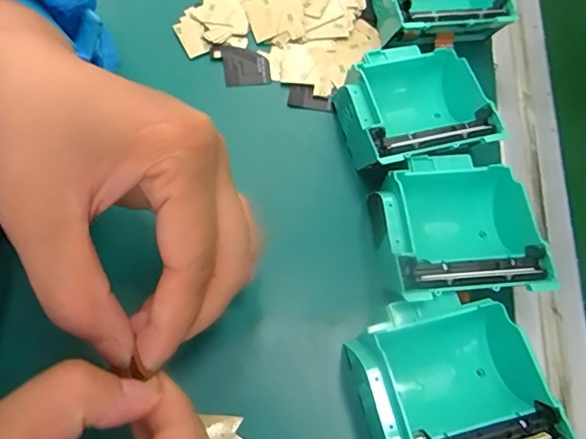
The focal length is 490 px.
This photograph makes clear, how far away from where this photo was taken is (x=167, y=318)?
0.17m

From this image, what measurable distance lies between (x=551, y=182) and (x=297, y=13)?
0.19m

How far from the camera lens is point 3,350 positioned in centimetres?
23.0

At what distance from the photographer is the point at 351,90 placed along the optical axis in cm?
27.2

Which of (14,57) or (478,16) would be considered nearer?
(14,57)

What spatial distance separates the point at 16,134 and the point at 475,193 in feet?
0.71

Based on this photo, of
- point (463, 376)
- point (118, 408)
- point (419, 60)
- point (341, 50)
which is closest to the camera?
point (118, 408)

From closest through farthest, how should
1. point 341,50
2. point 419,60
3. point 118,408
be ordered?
point 118,408
point 419,60
point 341,50

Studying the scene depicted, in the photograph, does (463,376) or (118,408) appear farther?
(463,376)

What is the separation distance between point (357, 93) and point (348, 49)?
71 millimetres

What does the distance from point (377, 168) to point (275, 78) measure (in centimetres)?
9.3

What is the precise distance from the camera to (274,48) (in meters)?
0.32

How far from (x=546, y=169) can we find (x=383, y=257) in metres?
0.12

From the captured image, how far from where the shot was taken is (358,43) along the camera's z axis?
0.33 m

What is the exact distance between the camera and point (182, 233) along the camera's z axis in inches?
6.37

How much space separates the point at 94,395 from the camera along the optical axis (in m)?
0.15

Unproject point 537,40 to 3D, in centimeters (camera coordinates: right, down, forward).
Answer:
(17.1, -12.5, 34.3)

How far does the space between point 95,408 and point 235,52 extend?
0.24 meters

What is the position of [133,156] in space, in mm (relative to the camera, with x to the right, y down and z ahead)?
(-50, -20, 156)

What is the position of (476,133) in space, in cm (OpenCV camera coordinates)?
(9.7, -4.5, 26.0)

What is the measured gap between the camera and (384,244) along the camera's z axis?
0.26m

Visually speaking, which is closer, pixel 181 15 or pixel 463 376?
pixel 463 376

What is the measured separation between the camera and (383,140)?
0.26 metres
